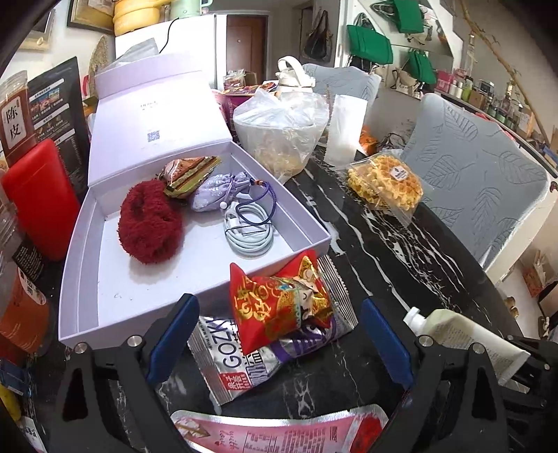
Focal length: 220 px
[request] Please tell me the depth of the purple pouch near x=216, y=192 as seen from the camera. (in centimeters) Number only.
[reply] 22.7
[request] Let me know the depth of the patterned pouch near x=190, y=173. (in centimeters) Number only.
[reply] 22.6
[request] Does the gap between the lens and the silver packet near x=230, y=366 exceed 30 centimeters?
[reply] no
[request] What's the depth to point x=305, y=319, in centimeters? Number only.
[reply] 11.5
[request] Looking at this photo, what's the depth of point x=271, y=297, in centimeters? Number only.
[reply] 10.8
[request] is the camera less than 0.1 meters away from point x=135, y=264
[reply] no
